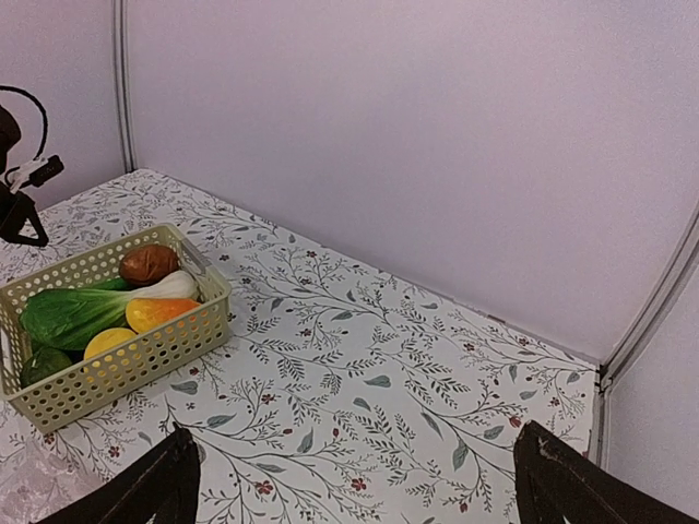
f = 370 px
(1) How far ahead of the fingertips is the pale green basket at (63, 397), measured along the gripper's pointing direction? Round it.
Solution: About 14 cm.
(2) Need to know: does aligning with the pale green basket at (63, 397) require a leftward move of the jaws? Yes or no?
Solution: yes
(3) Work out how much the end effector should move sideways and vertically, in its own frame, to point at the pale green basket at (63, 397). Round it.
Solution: 29 cm left / 16 cm down.
